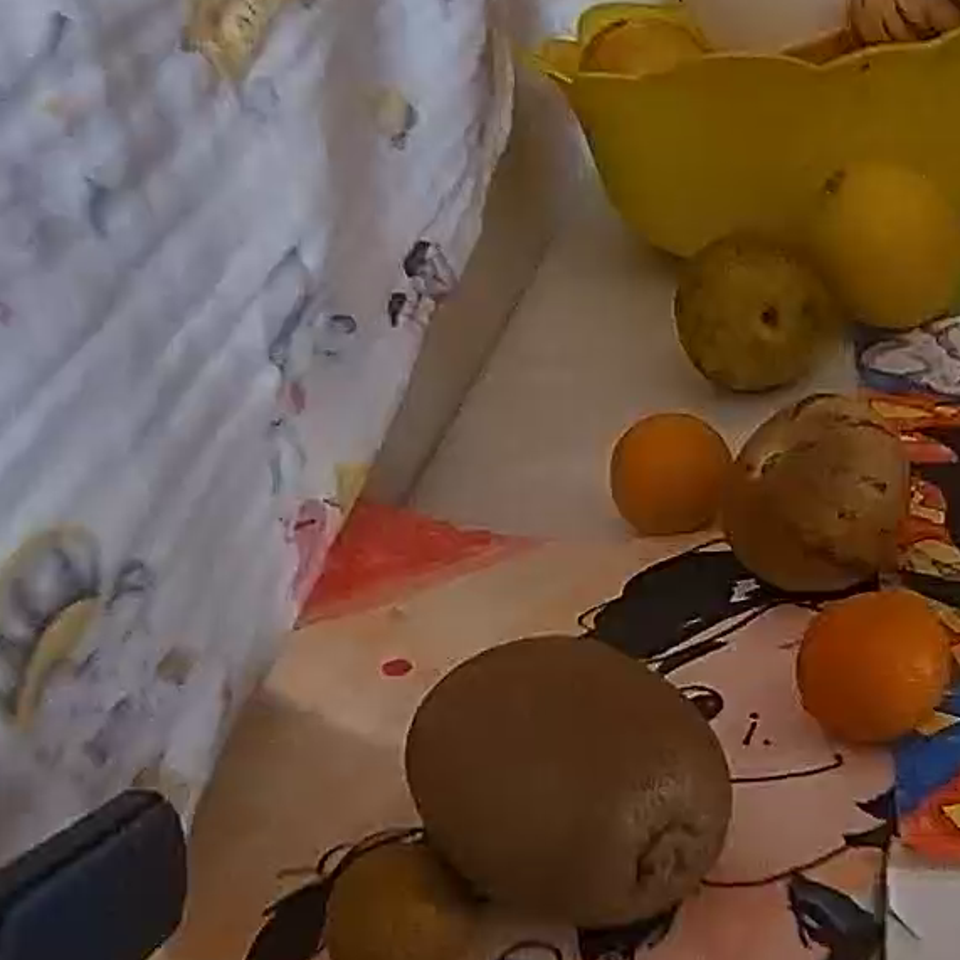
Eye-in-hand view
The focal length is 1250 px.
> If the wrist rolled 180 degrees so the camera is upside down, would the orange at column 875, row 666 show up to the left or right of the small brown fruit at column 567, row 779?
Left
> From the camera's view, does putting your hand on the left side of the orange at column 875, row 666 and pushing move the orange at column 875, row 666 toward the small brown fruit at column 567, row 779?
No
